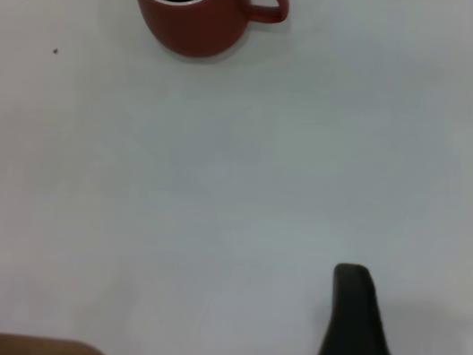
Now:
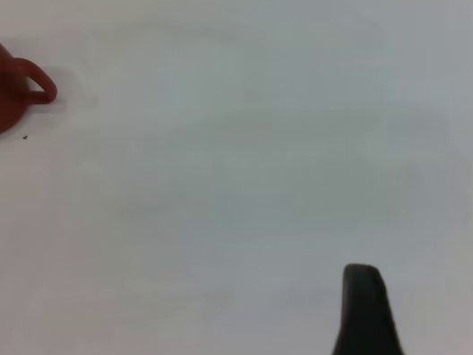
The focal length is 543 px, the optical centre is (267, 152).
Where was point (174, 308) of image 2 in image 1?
[208, 274]
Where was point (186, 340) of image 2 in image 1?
[218, 310]
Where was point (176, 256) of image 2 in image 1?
[215, 218]
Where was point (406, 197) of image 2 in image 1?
out of view
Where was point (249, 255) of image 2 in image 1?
[293, 228]
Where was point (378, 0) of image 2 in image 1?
out of view
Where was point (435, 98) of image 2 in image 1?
out of view
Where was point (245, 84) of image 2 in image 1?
[311, 21]
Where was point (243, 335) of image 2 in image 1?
[278, 314]
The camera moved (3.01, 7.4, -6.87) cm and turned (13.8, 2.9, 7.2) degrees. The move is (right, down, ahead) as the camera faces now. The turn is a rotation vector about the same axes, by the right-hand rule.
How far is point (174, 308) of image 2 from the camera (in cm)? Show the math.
Match in image 1: (208, 274)
Lens distortion: small
Corrected for the turn = (208, 274) rotated by (-13.8, -2.9, -7.2) degrees = (199, 433)
Parallax in y = 433 - 308 = 125 px
Pixels from centre = 433 - 152 = 281 px
Depth = (focal length * move down - pixels from centre * move ahead) / parallax = (543 * 7.4 - 281 * (-6.87)) / 125 = (4018.2 - (-1930.47)) / 125 = 5948.67 / 125 = 47.6 cm
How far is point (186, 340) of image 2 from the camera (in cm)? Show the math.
Match in image 1: (218, 310)
Lens distortion: small
Corrected for the turn = (218, 310) rotated by (-13.8, -2.9, -7.2) degrees = (215, 474)
Parallax in y = 474 - 340 = 134 px
Pixels from centre = 474 - 152 = 322 px
Depth = (focal length * move down - pixels from centre * move ahead) / parallax = (543 * 7.4 - 322 * (-6.87)) / 134 = (4018.2 - (-2212.14)) / 134 = 6230.34 / 134 = 46.5 cm
